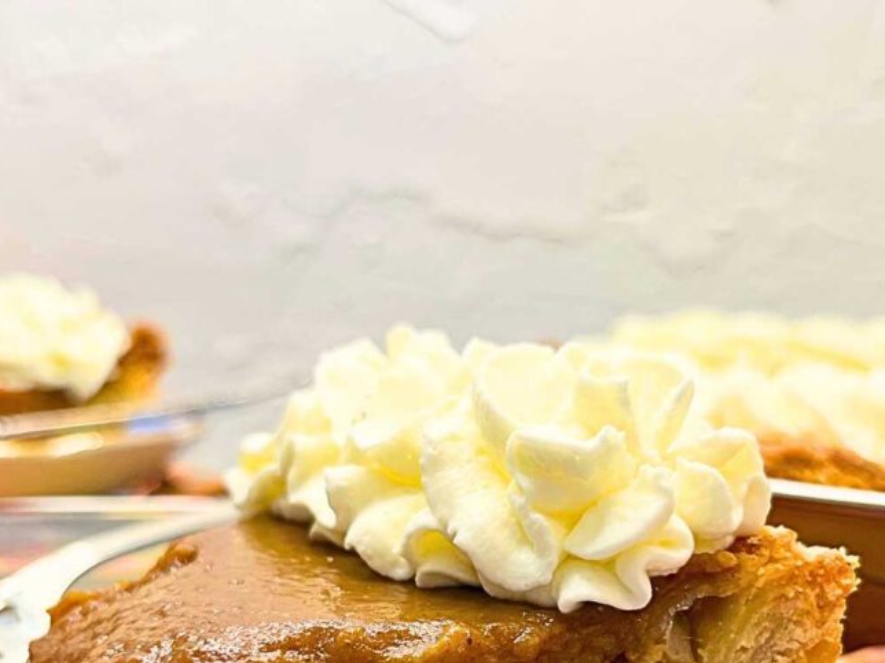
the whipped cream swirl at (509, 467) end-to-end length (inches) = 2.7
